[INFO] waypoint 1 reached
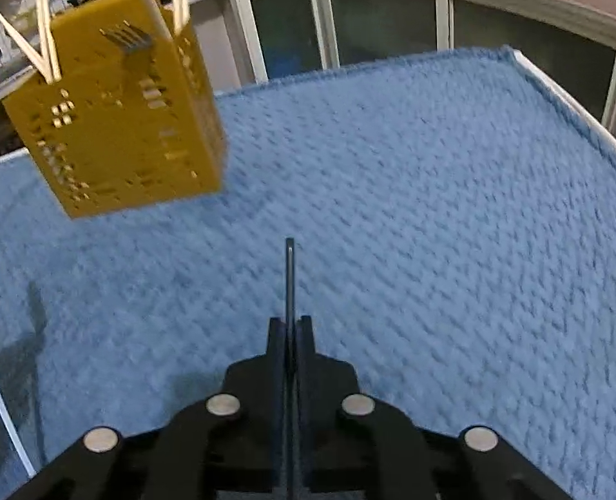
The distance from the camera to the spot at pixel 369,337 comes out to 0.210 m.
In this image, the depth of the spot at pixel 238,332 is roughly 0.222 m.
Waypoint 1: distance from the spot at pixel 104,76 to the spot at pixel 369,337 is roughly 0.237 m
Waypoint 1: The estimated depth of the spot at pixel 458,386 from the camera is 0.183 m.
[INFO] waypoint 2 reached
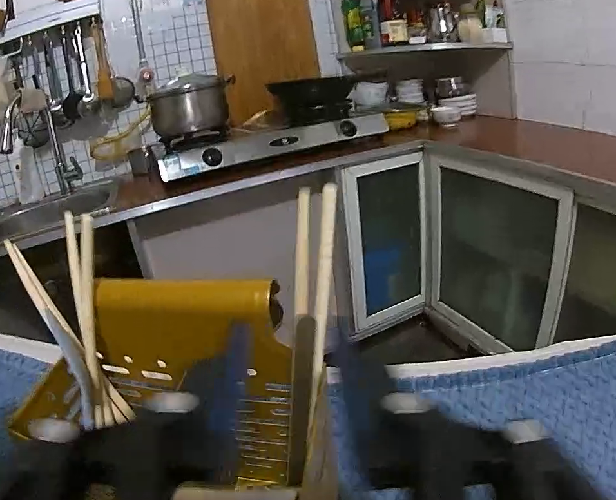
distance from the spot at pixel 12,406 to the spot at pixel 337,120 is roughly 1.098 m
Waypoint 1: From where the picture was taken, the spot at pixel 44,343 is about 0.228 m away.
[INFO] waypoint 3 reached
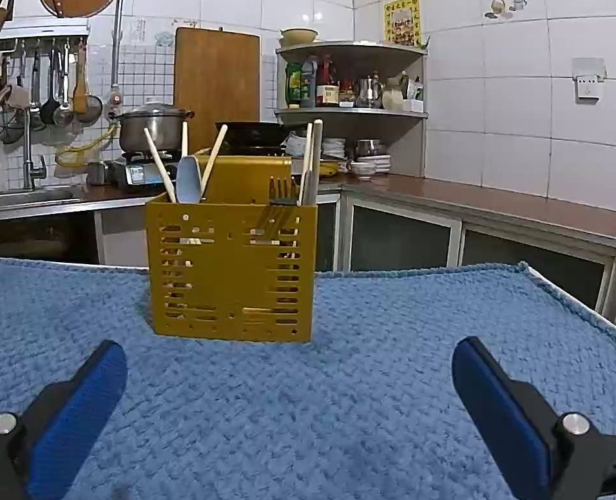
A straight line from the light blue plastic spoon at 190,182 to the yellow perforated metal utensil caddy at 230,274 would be 0.106 m long.
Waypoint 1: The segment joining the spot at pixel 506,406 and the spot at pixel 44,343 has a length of 0.288 m.
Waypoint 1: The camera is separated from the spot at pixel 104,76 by 0.225 m.
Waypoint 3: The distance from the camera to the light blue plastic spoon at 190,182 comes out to 0.378 m.
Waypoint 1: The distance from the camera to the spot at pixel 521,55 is 0.399 m.
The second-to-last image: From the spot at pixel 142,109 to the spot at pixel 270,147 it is 0.619 m.
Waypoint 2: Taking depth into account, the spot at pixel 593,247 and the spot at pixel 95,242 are 1.273 m apart.
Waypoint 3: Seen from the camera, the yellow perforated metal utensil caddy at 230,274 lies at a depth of 0.347 m.
